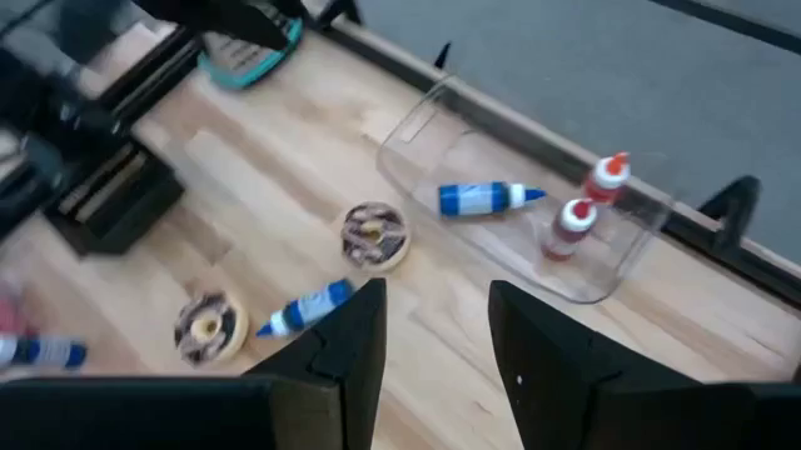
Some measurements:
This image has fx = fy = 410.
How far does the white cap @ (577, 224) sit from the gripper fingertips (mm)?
298 mm
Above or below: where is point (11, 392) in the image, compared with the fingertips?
below
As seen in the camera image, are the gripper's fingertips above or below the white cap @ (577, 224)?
below
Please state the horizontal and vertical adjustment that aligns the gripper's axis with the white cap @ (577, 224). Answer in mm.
right: 148 mm, down: 71 mm
